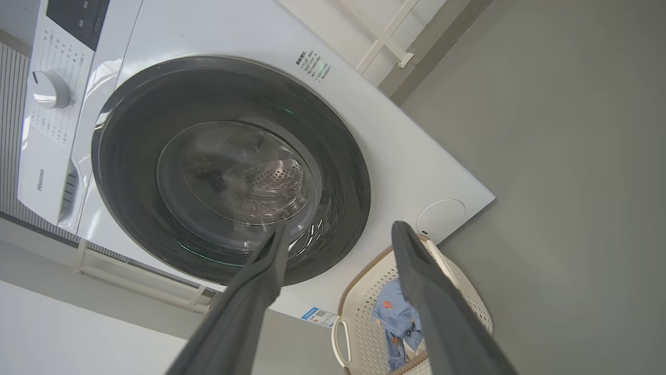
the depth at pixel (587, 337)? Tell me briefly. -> From where the picture was taken, pixel (587, 337) is about 32.2 cm away.
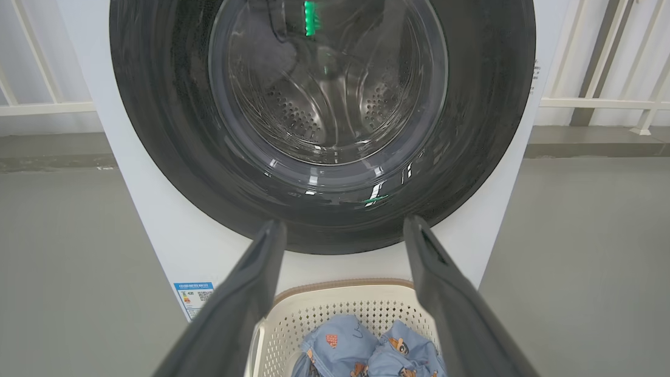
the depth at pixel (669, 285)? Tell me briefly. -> From where the picture was taken, pixel (669, 285) is about 62.2 cm away.
